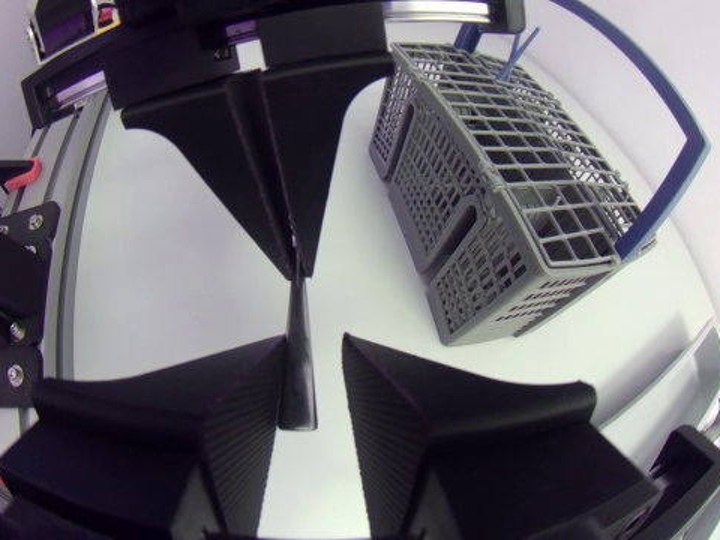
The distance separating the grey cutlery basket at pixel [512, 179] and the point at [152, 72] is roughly 17.2 centimeters.
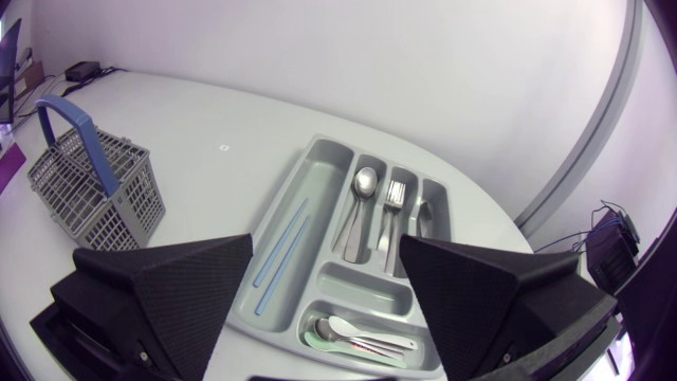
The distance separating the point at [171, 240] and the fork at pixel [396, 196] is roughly 38.8 centimeters.
